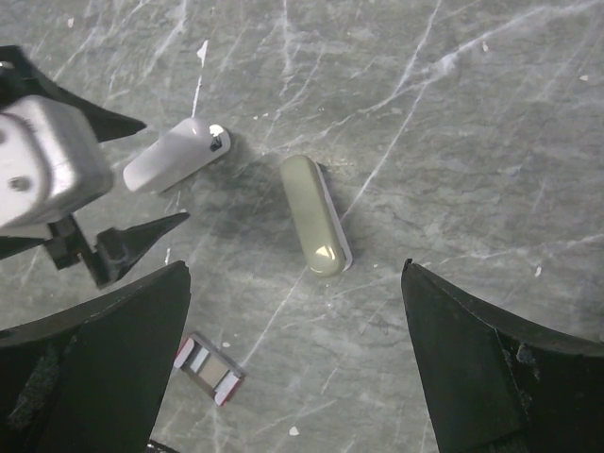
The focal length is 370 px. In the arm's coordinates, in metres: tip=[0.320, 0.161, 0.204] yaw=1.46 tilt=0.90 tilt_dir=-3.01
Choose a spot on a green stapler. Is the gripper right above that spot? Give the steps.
Green stapler: at (316, 212)
Spot straight below the gripper: (368, 243)
Gap right in the picture ≈ -0.035 m
Gap up in the picture ≈ 0.027 m
Picture right, in the arm's axes = (cos(yaw), sin(yaw)) = (cos(1.46), sin(1.46)) = (0.111, 0.994)
Picture up, in the arm's axes = (-sin(yaw), cos(yaw)) = (-0.994, 0.111)
Move = gap right × picture right + gap up × picture up = -0.035 × (0.111, 0.994) + 0.027 × (-0.994, 0.111) = (-0.031, -0.032) m
Target = tip + move = (0.320, 0.161) + (-0.031, -0.032) = (0.289, 0.129) m
Length of the move = √((-0.031)² + (-0.032)²) = 0.045 m
Lined up (within 0.02 m)? 0.045 ≥ 0.02, so no
